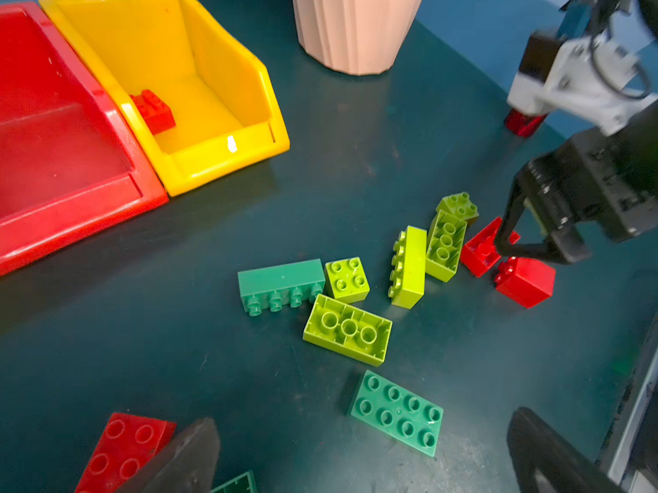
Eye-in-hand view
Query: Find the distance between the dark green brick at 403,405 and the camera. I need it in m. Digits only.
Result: 0.204
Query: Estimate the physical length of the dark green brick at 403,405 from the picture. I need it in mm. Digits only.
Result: 64
